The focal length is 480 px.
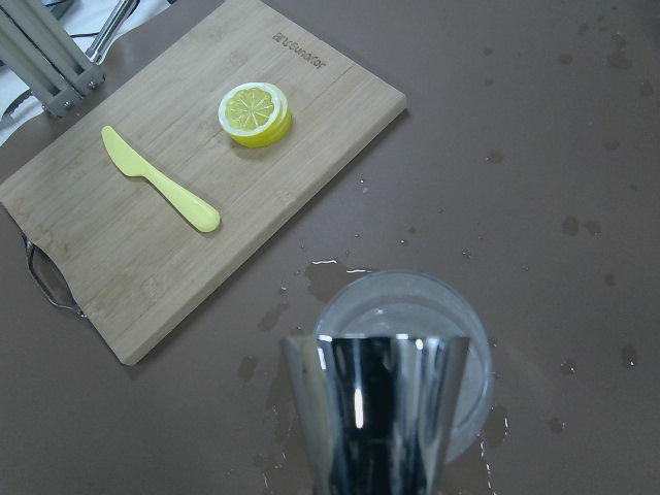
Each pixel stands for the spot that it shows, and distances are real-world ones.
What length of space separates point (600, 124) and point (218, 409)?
0.392 meters

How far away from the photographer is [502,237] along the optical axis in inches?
15.07

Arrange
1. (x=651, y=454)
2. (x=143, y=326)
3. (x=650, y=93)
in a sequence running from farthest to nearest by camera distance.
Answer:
(x=650, y=93) → (x=143, y=326) → (x=651, y=454)

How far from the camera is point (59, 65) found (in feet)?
1.548

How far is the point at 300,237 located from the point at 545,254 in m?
0.196

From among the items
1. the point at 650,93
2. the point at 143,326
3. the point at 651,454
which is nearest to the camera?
the point at 651,454

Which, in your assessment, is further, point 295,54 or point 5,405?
point 295,54

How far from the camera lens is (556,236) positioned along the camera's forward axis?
376 mm

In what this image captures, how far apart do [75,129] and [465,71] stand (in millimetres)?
385

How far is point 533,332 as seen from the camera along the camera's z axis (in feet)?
1.151

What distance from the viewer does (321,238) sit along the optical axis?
40.7cm

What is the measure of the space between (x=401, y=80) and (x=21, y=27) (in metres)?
0.349

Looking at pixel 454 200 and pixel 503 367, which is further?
pixel 454 200

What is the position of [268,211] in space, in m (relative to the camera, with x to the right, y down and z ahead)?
(-0.053, -0.033, 0.407)

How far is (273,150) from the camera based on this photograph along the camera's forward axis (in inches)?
16.93

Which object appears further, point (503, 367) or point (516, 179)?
point (516, 179)

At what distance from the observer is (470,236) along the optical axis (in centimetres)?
38.7

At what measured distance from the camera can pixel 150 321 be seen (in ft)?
1.261

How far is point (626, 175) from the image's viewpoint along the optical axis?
0.386 metres

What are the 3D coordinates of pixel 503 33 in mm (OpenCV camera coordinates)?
(167, -209, 462)

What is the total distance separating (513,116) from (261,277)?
26.2 cm

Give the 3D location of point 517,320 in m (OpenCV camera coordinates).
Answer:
(0.138, 0.052, 0.356)

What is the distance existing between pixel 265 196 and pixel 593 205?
0.267 metres
